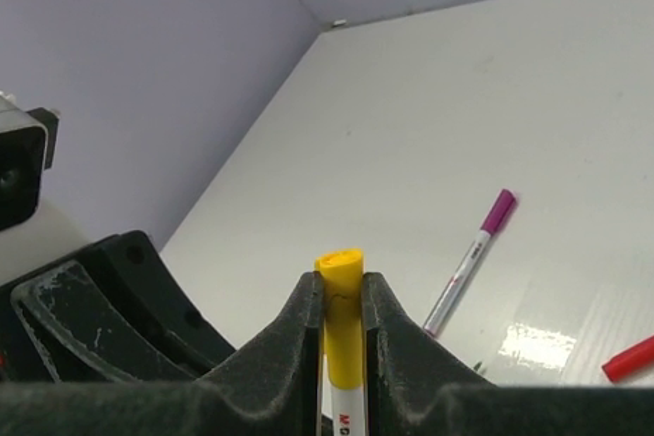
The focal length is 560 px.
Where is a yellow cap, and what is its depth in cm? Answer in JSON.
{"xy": [340, 268], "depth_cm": 14.3}
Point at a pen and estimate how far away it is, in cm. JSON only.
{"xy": [505, 202], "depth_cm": 44.6}
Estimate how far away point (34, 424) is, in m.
0.03
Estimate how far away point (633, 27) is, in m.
0.49
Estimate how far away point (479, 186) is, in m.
0.49
